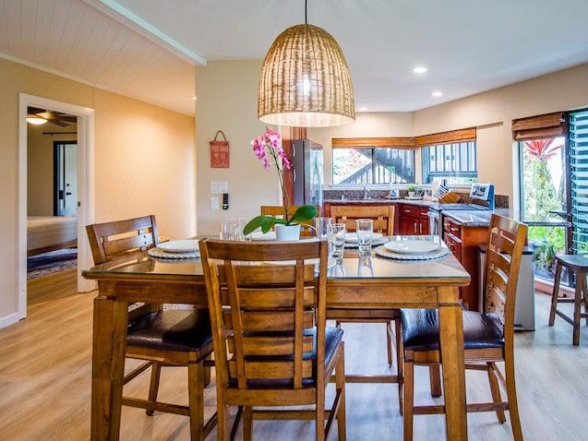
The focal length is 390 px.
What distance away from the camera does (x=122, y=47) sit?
10.8 feet

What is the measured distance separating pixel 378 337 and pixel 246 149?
1.99 m

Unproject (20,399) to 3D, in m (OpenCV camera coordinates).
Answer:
(-1.51, 0.99, 2.16)

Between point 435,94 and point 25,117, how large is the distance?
4520mm

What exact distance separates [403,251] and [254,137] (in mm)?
2255

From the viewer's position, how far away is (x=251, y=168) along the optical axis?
3622 mm

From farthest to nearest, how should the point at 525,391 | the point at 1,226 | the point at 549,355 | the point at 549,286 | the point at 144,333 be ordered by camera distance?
1. the point at 549,286
2. the point at 1,226
3. the point at 549,355
4. the point at 525,391
5. the point at 144,333

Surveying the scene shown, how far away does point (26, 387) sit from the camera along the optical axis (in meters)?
2.29

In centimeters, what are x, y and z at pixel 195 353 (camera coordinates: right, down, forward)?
(-39, 52, 153)

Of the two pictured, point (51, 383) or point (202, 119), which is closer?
point (51, 383)

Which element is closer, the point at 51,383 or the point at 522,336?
the point at 51,383

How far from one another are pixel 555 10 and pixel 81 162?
4.40m

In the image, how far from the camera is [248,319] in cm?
124

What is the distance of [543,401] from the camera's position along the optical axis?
6.68 ft

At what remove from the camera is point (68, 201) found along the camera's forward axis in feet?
25.1

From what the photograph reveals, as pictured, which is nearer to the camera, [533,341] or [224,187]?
[533,341]

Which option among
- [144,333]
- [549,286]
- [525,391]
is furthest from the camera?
[549,286]

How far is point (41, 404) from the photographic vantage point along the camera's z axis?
210cm

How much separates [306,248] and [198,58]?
9.62ft

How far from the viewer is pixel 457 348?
1418 millimetres

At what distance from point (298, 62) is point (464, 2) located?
157cm

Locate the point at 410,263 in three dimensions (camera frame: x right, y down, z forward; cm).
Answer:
(48, 18, 160)

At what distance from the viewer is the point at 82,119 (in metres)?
4.20
